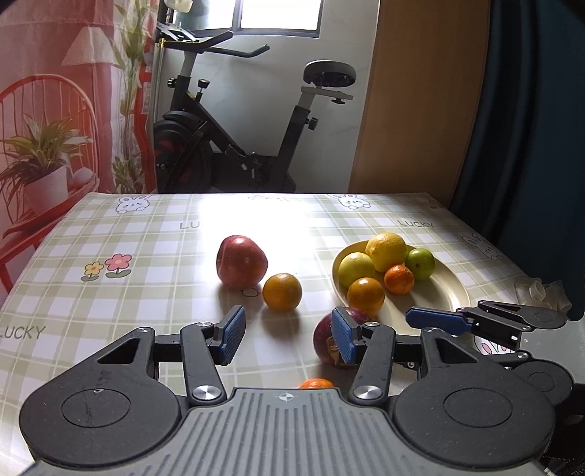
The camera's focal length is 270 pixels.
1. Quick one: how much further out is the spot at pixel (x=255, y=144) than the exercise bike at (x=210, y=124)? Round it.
Around 27 cm, I think.
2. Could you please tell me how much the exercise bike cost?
I'm sorry, but I can't tell its price from the photo.
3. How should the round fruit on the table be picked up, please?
Gently, with a light, even grip, please.
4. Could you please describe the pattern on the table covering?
A checked grid with small flowers.
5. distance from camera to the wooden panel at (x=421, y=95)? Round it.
55 cm or so.
